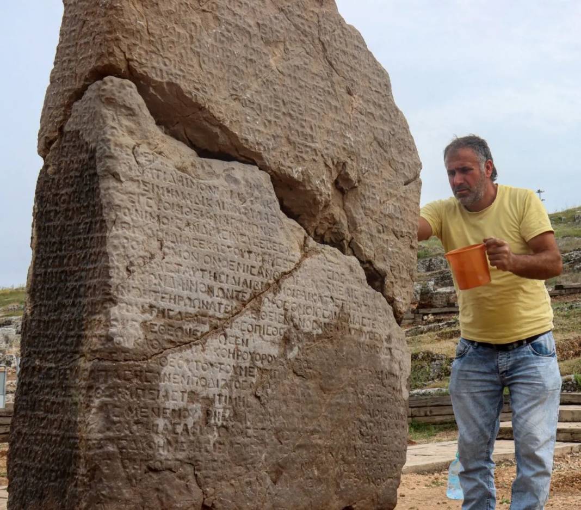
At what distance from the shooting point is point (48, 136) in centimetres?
340

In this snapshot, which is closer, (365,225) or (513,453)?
(365,225)

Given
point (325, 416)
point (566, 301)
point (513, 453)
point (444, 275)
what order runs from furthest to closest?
point (444, 275), point (566, 301), point (513, 453), point (325, 416)

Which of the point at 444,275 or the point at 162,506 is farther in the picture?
the point at 444,275

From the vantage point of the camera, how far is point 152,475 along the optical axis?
3072 millimetres

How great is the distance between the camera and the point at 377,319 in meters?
4.12

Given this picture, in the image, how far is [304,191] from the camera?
3.87 metres

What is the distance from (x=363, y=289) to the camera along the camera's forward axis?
13.3ft

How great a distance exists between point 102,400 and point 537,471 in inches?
74.9

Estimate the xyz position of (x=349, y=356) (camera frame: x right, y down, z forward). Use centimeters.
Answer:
(28, 49, 391)

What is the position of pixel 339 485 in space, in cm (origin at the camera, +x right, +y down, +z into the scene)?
(23, 106, 378)

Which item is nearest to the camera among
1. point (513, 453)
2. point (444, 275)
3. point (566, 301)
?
point (513, 453)

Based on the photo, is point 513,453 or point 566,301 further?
point 566,301

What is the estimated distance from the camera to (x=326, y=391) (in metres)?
3.75

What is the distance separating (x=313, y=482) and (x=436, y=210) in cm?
152

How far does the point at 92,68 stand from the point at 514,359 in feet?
7.29

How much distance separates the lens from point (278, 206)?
3.68 meters

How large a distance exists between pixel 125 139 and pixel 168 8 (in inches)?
23.9

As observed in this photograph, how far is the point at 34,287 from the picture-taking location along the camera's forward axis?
3.30m

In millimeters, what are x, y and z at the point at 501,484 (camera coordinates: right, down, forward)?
(1464, 1590, 5672)

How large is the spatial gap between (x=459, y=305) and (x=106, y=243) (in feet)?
6.14

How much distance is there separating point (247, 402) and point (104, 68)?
1463 millimetres

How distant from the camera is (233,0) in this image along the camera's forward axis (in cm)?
361
